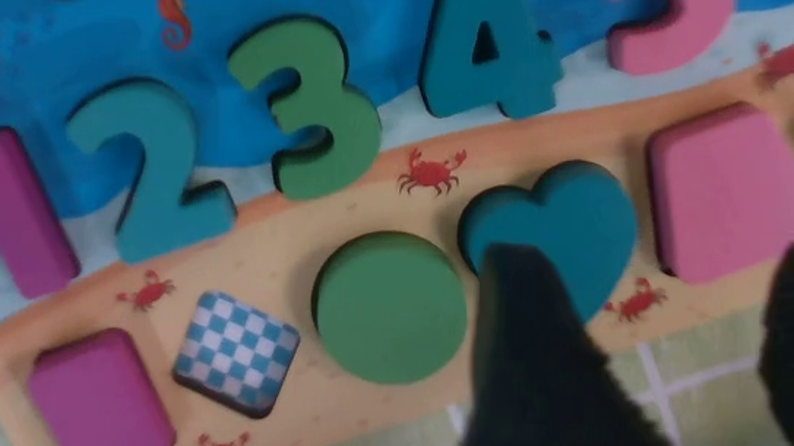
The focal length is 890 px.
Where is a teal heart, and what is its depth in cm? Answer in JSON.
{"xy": [575, 217], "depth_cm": 18.9}
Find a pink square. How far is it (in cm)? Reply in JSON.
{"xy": [721, 187], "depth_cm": 19.1}
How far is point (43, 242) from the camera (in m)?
0.19
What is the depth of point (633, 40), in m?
0.18
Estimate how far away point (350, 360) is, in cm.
20.0
